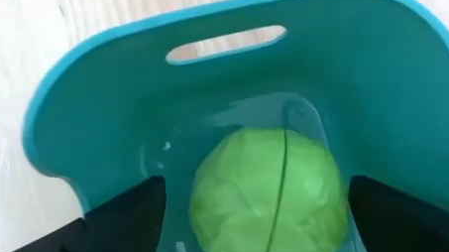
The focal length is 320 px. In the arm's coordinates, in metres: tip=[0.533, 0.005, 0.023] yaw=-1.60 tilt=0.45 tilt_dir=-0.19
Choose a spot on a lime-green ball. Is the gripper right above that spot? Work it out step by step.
Lime-green ball: at (270, 202)
Where the gripper would land: (261, 193)
Error right in the picture ≈ -0.002 m
Error up in the picture ≈ -0.001 m
Picture right, in the arm's axes = (cos(yaw), sin(yaw)) = (cos(-1.60), sin(-1.60)) = (-0.029, -1.000)
Picture up, in the arm's axes = (-sin(yaw), cos(yaw)) = (1.000, -0.029)
Move = error right × picture right + error up × picture up = -0.002 × (-0.029, -1.000) + (-0.001) × (1.000, -0.029) = (-0.001, 0.002) m
New position = tip + move = (0.533, 0.005) + (-0.001, 0.002) = (0.532, 0.007) m
Distance to move = √((-0.001)² + 0.002²) = 0.002 m
Lined up (within 0.02 m)? 0.002 < 0.02, so yes
